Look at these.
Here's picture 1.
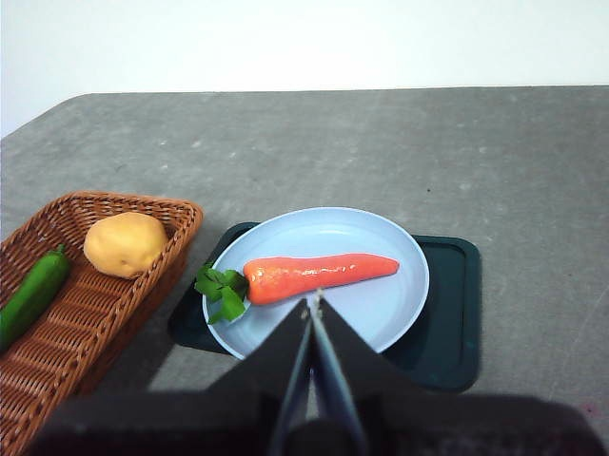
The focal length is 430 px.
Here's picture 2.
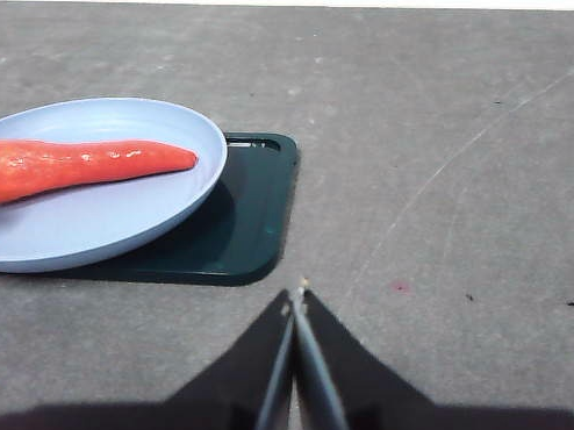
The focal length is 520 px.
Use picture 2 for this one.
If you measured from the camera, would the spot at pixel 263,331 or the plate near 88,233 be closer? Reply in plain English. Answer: The spot at pixel 263,331 is nearer the lens.
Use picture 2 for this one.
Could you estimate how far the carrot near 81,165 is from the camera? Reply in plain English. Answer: Looks like 34 centimetres.
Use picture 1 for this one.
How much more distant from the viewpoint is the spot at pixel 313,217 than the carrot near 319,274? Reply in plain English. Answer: Estimated 7 centimetres.
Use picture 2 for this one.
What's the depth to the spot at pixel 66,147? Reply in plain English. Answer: The camera is 35 centimetres from the spot at pixel 66,147.
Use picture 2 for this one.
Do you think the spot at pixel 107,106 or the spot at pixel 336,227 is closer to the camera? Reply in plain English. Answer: The spot at pixel 336,227 is the nearer one.
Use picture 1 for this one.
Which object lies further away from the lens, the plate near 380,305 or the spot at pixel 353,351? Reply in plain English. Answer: The plate near 380,305 is the farther one.
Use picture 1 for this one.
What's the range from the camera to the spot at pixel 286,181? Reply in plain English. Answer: It's about 56 centimetres away.
